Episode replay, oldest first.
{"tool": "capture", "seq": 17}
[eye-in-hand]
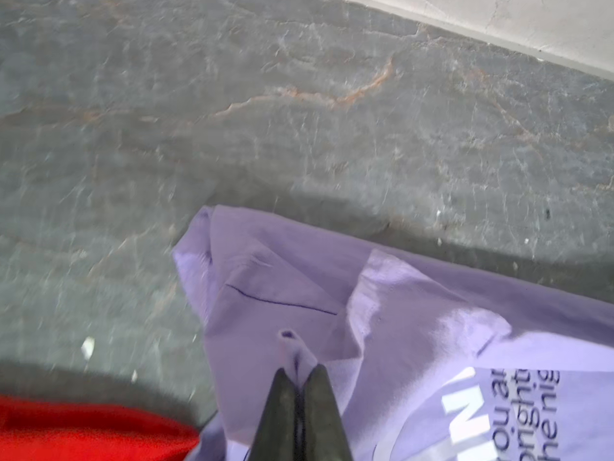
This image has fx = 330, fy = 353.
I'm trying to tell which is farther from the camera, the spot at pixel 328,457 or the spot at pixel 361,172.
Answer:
the spot at pixel 361,172
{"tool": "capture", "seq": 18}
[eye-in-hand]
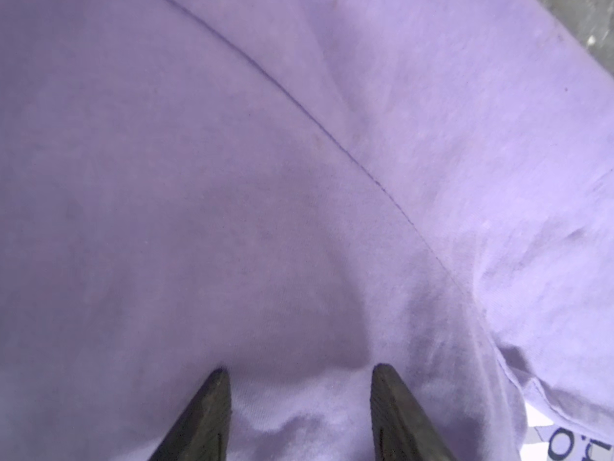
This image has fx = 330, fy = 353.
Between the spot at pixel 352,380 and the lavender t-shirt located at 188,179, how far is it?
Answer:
~77mm
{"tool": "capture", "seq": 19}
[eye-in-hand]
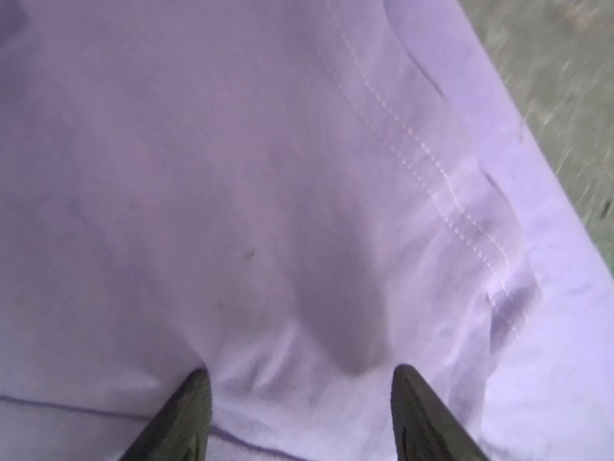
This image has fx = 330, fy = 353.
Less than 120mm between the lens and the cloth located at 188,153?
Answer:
yep
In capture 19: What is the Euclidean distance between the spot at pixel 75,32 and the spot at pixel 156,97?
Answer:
~20mm
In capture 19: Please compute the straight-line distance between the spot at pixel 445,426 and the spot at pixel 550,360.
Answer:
~132mm
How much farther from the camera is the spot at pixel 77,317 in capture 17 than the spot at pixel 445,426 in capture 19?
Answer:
145mm
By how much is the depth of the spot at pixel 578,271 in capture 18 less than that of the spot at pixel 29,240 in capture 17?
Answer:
97mm
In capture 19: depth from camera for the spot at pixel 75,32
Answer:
~71mm
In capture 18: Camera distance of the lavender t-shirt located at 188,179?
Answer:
~93mm
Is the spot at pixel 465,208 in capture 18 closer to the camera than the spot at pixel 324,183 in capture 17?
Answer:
yep
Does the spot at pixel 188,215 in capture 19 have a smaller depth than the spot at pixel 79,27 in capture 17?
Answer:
yep
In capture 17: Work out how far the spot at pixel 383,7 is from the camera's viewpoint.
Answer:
~334mm
